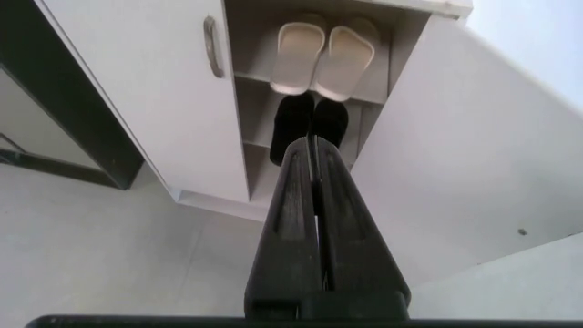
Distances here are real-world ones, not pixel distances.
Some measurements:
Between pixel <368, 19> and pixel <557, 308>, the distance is 958mm.
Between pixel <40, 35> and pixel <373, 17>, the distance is 714mm.
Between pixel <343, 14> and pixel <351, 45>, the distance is 102mm.
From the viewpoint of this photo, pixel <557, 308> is 846mm away.
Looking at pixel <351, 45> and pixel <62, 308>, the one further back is pixel <62, 308>.
